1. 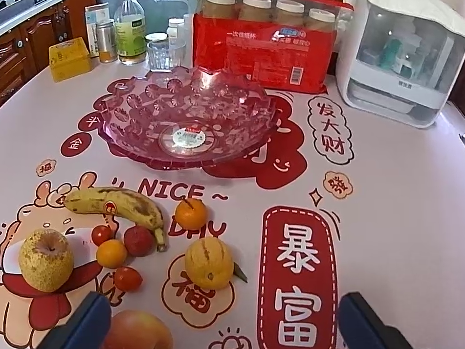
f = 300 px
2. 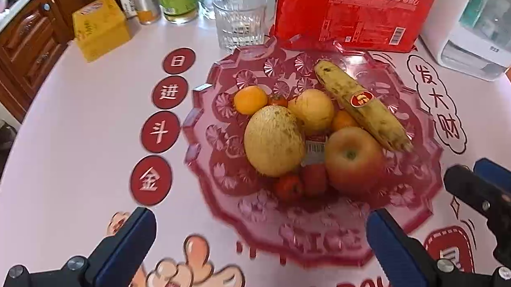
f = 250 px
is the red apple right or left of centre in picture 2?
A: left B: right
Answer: B
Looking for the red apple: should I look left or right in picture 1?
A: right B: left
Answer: B
